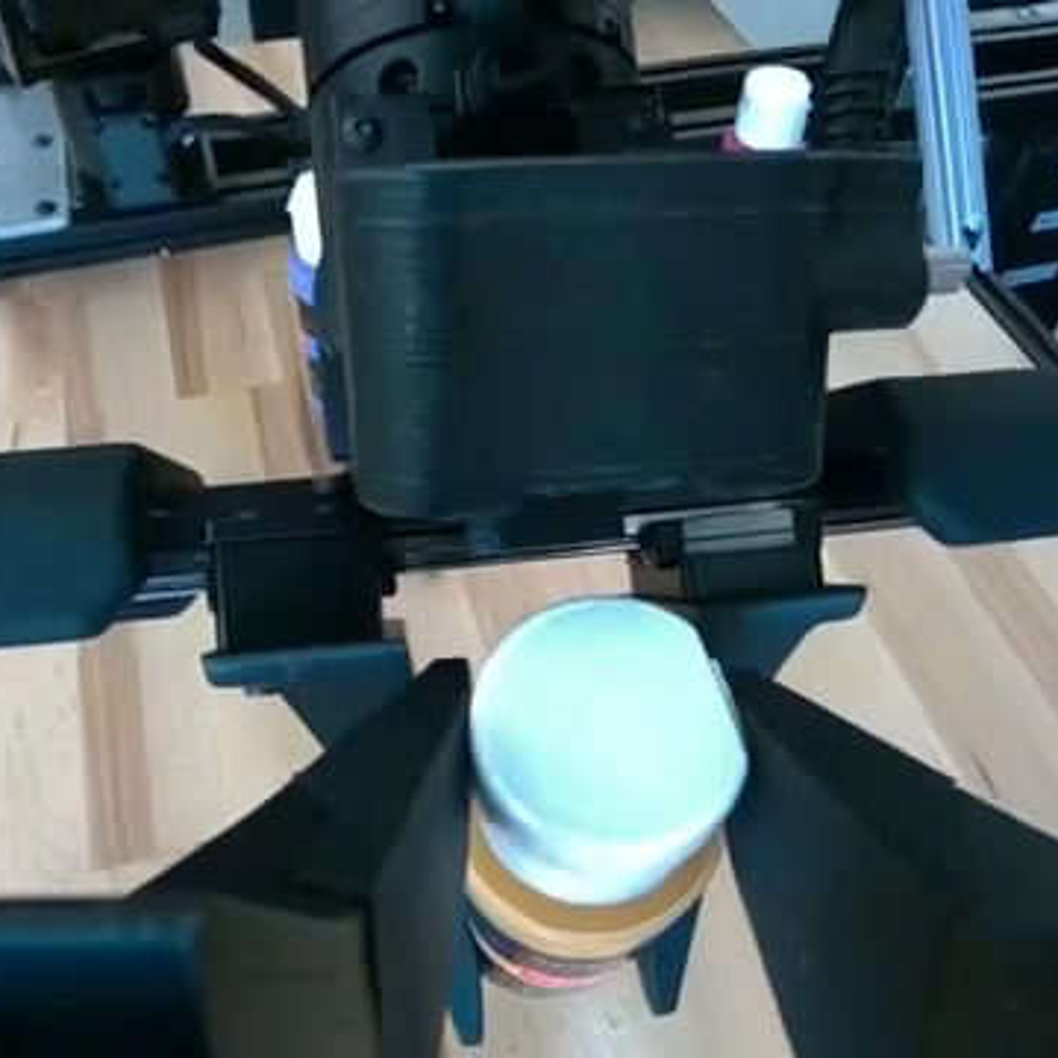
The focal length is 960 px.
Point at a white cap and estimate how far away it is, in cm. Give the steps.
Location: (606, 736)
Endpoints: (559, 608), (646, 891)
Span in pixels = √((646 - 559)² + (891 - 608)²) = 296 px
Physical span ≈ 2.9 cm
Depth = focal length × physical span / span in pixels = 960 × 2.9 / 296 = 9.4 cm
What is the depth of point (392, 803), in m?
0.072
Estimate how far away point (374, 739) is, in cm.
8.5
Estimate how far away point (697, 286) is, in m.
0.090
